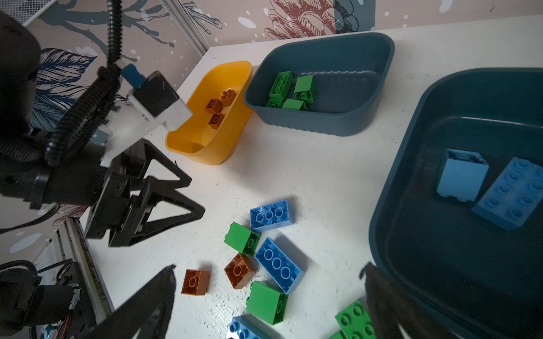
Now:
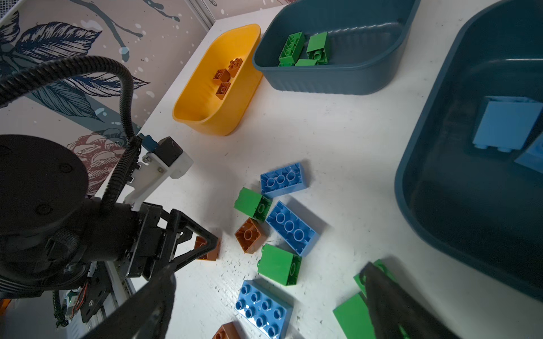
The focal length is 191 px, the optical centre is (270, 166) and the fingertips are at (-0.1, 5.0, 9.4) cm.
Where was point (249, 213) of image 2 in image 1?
[239, 248]
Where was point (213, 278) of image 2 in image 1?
[202, 312]
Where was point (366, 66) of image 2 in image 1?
[346, 116]
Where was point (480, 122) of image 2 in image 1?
[442, 173]
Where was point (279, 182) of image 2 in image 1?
[268, 218]
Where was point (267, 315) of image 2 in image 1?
out of view
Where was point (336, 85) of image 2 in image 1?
[321, 127]
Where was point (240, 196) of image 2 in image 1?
[230, 231]
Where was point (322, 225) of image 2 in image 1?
[308, 262]
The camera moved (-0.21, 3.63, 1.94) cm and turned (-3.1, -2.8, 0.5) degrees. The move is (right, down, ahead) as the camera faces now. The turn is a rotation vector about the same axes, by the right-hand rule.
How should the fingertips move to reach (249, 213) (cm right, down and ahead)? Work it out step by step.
Match in image 1: (239, 248)
Lens distortion: small, but non-square pixels can throw off triangulation
Depth by eye ≈ 26.1 cm
Right of the camera ≈ -2.9 cm
Down from the camera ≈ 6.0 cm
From the fingertips = (right, down, depth) − fingertips = (-2.9, 6.0, 26.1) − (-0.1, 5.0, 9.4) = (-2.8, 1.0, 16.7) cm
Between the fingers? no
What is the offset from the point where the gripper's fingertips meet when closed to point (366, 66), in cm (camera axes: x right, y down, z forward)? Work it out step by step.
Match in image 1: (346, 116)
Lens distortion: small, but non-square pixels can throw off triangulation
Depth by eye ≈ 23.3 cm
Right of the camera ≈ 11.6 cm
Down from the camera ≈ -11.4 cm
From the fingertips = (right, down, depth) − fingertips = (11.6, -11.4, 23.3) − (-0.1, 5.0, 9.4) = (11.7, -16.4, 13.9) cm
Between the fingers? no
